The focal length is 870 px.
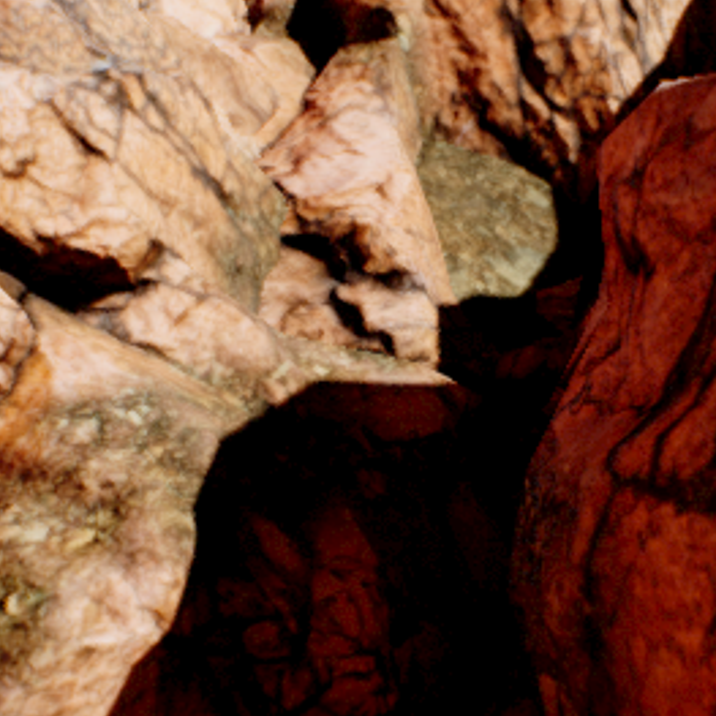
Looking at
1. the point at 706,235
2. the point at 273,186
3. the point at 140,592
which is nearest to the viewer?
the point at 706,235

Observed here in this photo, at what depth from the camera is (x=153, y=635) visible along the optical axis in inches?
447

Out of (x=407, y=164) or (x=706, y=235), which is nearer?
(x=706, y=235)

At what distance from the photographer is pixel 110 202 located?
1465 centimetres

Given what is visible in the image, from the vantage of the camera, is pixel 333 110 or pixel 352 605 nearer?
pixel 352 605

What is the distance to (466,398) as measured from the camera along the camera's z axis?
643 inches

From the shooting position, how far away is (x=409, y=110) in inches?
981

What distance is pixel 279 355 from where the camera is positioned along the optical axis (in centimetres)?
1560

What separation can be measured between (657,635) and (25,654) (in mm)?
7661

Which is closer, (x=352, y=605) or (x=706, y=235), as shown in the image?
(x=706, y=235)

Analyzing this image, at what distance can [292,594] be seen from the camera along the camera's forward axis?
1242 cm

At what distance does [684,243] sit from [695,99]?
160 cm

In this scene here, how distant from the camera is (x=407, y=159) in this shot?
73.2 ft

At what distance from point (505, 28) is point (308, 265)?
35.4 ft

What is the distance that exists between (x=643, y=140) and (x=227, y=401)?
7798mm

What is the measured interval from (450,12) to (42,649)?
820 inches

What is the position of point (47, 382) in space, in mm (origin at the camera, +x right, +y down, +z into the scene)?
(-4566, 411, 13346)

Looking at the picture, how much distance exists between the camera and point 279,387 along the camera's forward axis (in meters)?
15.4

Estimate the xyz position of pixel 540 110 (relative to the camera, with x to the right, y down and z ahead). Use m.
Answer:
(5.24, -6.95, 24.78)

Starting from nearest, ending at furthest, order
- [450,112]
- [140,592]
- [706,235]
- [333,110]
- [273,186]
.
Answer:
[706,235] → [140,592] → [273,186] → [333,110] → [450,112]

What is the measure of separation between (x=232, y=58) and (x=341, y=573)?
50.7ft

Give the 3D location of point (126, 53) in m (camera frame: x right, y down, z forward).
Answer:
(-4.26, -5.64, 17.04)

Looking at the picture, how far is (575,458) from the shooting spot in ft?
33.3
